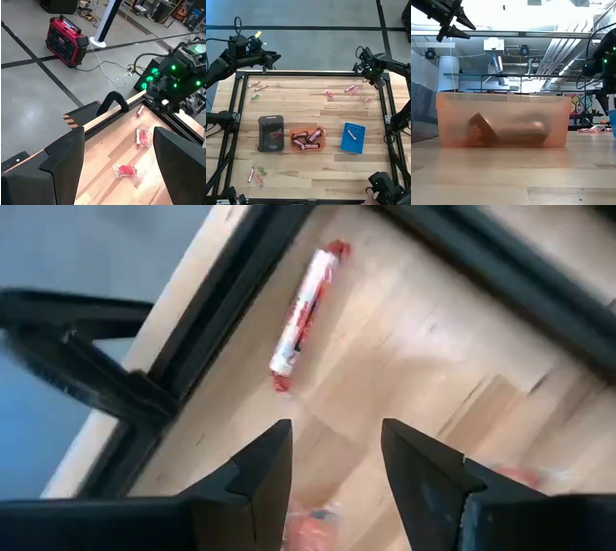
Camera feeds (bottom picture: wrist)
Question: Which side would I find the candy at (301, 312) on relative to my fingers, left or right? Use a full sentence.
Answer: Relative to the gripper, the candy at (301, 312) is on the left.

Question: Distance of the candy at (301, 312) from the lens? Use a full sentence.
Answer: As far as I can tell, the candy at (301, 312) is 6.4in from the camera.

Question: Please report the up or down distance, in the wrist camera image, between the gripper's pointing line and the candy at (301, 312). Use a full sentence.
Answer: Measured in the wrist cam image, the candy at (301, 312)'s vertical distance from the end effector's aim line is 1.2in up.

